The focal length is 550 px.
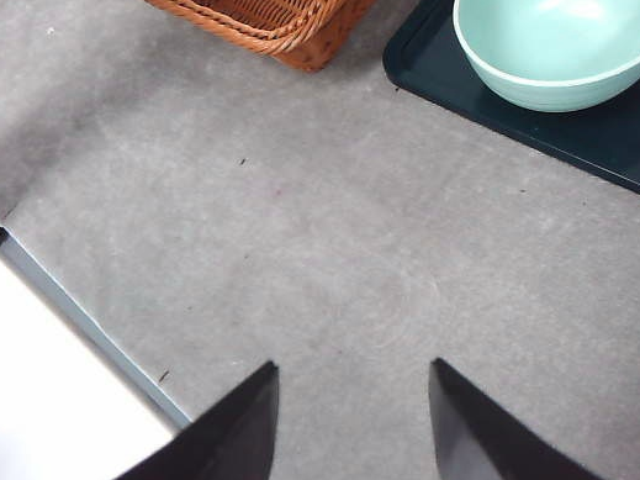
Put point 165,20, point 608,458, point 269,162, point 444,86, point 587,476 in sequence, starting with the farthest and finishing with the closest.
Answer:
point 165,20 > point 269,162 > point 444,86 > point 608,458 > point 587,476

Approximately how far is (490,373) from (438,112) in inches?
6.85

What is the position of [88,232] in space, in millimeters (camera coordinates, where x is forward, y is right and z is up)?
(433, -175, 6)

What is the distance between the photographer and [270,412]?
11.0 centimetres

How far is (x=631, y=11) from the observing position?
1.044 ft

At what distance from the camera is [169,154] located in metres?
0.44

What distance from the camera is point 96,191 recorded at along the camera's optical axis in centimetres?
44.7

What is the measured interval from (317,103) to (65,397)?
0.868ft

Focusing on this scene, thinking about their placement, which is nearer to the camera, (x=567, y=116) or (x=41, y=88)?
(x=567, y=116)

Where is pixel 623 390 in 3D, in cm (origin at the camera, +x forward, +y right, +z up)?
(26.3, 14.7, -7.3)

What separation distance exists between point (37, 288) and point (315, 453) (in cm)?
25.7

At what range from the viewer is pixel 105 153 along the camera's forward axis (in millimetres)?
462

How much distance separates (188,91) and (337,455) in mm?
307

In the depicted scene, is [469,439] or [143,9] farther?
[143,9]

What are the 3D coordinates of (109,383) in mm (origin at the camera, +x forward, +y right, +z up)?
(372, -137, -94)

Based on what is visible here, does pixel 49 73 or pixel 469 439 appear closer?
pixel 469 439

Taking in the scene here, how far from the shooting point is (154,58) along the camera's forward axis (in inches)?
19.29

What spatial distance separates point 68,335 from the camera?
40.1 cm

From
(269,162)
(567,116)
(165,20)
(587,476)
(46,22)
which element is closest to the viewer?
(587,476)

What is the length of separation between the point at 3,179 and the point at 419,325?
386mm

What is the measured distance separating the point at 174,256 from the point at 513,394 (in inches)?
9.47

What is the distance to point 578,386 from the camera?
0.887ft

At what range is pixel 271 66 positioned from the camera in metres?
0.44
